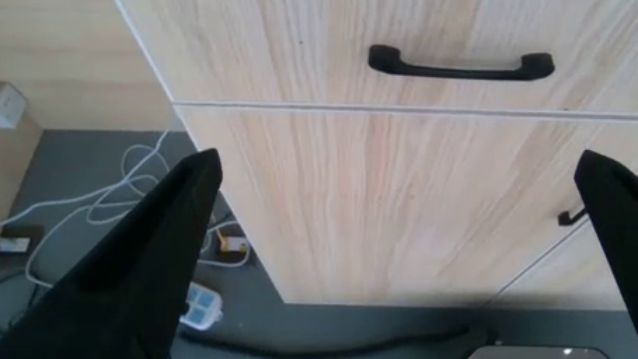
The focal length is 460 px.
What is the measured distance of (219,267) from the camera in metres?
1.074

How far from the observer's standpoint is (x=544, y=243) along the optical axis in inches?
24.48

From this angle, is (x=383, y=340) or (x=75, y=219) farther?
(x=75, y=219)

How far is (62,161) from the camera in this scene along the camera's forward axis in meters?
1.206

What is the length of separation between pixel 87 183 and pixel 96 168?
1.51 inches

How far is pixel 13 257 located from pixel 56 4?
1.852ft

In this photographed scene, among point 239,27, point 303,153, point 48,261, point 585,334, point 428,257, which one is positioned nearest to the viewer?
point 239,27

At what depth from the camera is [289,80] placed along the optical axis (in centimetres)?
35.5

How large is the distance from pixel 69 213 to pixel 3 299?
21.2cm

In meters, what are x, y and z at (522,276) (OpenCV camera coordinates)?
(0.343, 0.165, 0.762)

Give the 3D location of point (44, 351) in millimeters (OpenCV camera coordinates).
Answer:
(-41, 26, 76)

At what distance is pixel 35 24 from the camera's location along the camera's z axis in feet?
3.090

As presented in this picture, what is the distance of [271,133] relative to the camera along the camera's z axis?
1.379 ft

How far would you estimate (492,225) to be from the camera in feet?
1.884

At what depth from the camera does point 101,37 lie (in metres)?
0.957

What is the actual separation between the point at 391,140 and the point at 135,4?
0.222 m

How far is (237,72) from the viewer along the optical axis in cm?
35.1

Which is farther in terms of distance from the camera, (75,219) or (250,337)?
(75,219)

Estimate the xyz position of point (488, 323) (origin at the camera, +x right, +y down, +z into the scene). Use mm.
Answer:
(370, 312, 988)

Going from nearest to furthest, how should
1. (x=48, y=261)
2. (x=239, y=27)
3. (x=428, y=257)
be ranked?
1. (x=239, y=27)
2. (x=428, y=257)
3. (x=48, y=261)

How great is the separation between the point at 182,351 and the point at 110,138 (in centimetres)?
55.7

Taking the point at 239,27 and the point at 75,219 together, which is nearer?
the point at 239,27

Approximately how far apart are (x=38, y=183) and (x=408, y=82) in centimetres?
111.0
